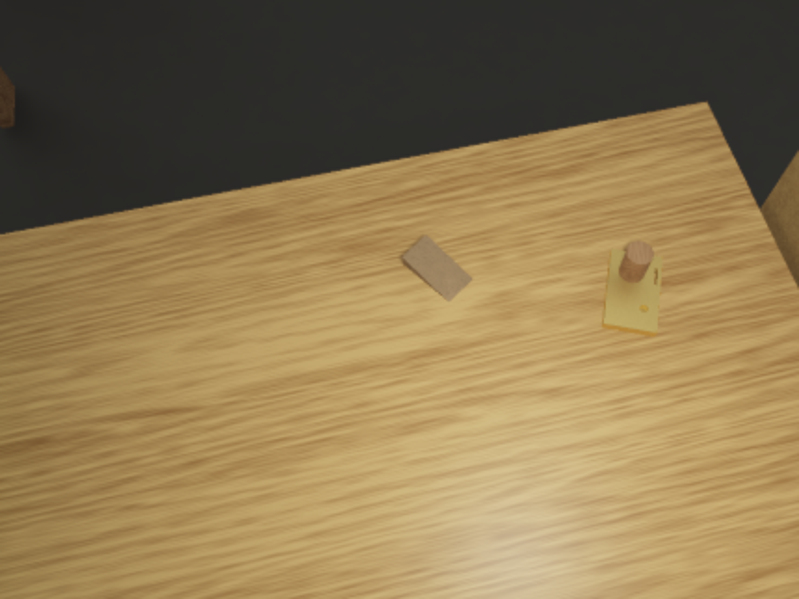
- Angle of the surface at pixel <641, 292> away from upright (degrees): 89
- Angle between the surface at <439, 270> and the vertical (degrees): 77
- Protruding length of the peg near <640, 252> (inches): 2.2
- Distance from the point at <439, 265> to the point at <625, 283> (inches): 10.7
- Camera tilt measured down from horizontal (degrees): 64
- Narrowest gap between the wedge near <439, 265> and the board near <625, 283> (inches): 7.6
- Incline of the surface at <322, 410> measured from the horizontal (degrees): 0
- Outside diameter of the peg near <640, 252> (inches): 1.5
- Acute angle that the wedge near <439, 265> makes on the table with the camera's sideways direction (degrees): 44
